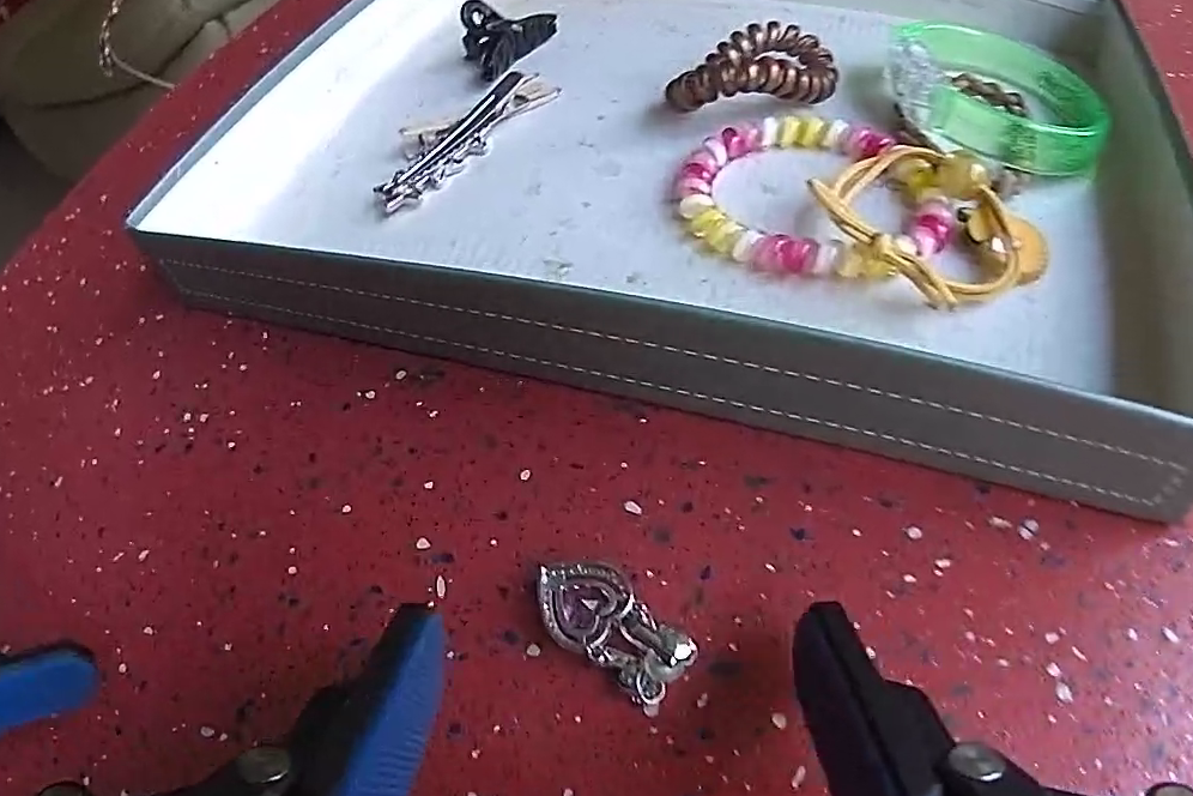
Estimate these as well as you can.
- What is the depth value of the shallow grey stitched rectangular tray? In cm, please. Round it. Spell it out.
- Fourteen centimetres.
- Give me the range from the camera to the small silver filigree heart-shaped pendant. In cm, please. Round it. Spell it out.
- Thirteen centimetres.
